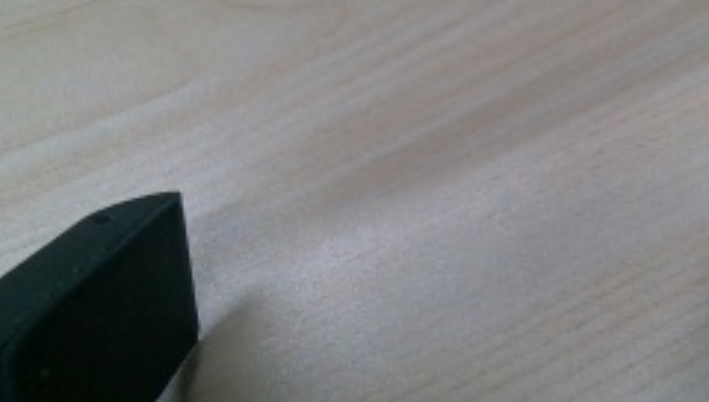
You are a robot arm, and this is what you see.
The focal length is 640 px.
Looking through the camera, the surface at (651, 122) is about 148 mm away.
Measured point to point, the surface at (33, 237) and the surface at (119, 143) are 29 mm apart.
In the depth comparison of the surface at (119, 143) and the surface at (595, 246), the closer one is the surface at (595, 246).
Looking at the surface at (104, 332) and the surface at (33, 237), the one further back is the surface at (33, 237).
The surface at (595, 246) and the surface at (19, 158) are 140 mm apart.
